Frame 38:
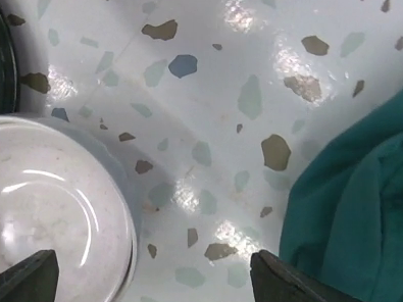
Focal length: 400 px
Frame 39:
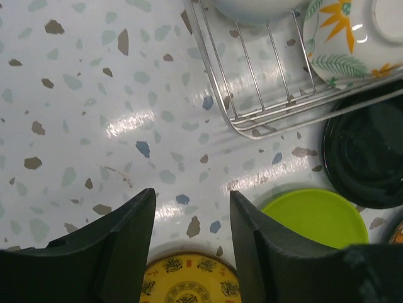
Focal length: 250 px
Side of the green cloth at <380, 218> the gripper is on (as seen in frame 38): left
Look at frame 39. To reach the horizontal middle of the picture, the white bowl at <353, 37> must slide left.
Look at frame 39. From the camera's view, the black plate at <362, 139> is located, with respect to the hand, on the right.
